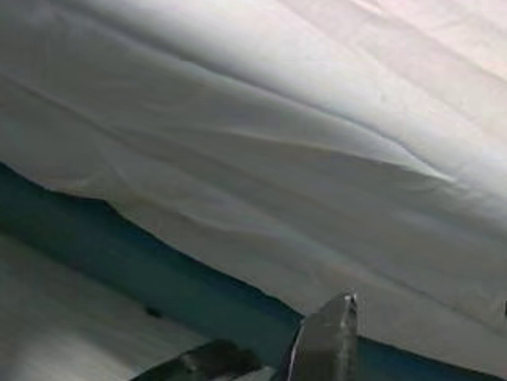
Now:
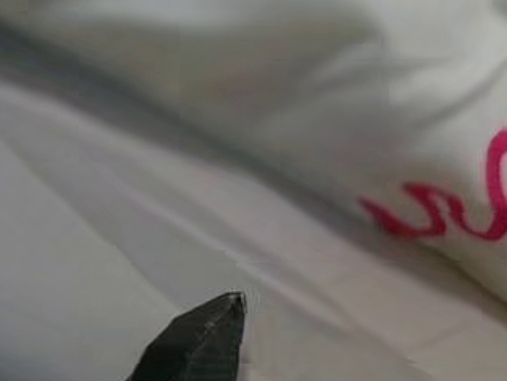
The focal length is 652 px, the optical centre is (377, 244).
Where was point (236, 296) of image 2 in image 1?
on the gripper
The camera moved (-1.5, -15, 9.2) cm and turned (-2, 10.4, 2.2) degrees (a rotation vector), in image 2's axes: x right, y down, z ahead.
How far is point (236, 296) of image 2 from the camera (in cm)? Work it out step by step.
In image 1: it moves with the camera, so can't triangulate
Depth ≈ 11.2 cm
